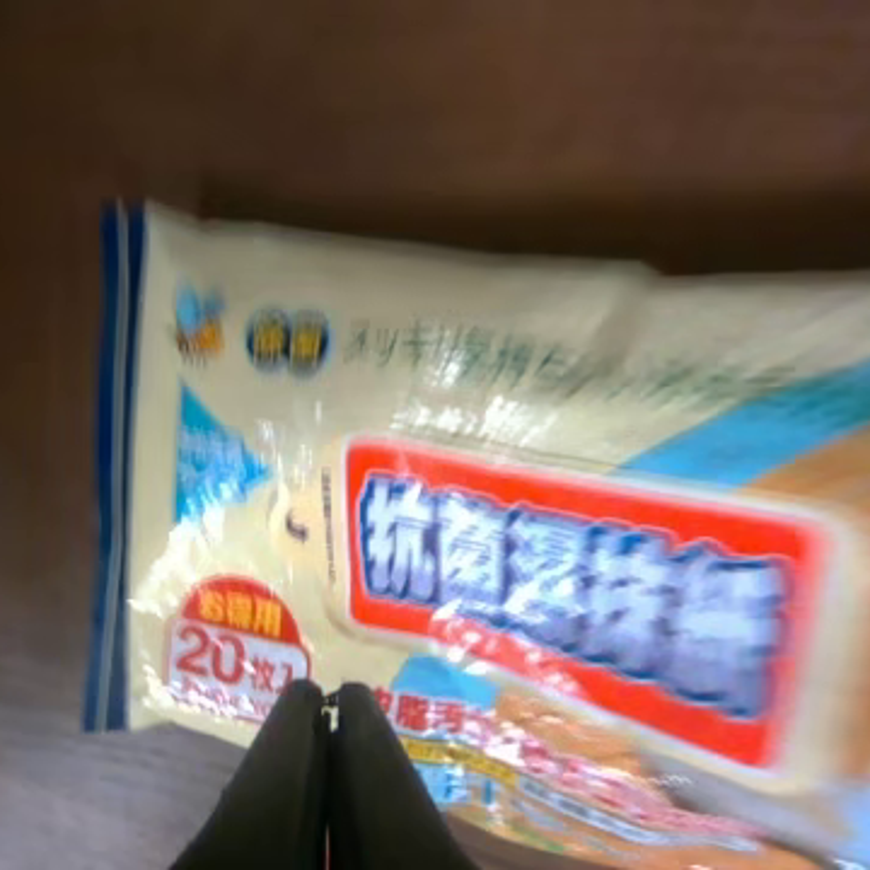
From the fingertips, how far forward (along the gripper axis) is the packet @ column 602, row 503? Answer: 4.7 centimeters.
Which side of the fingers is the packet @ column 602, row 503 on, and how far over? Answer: Right: 4.8 centimeters.
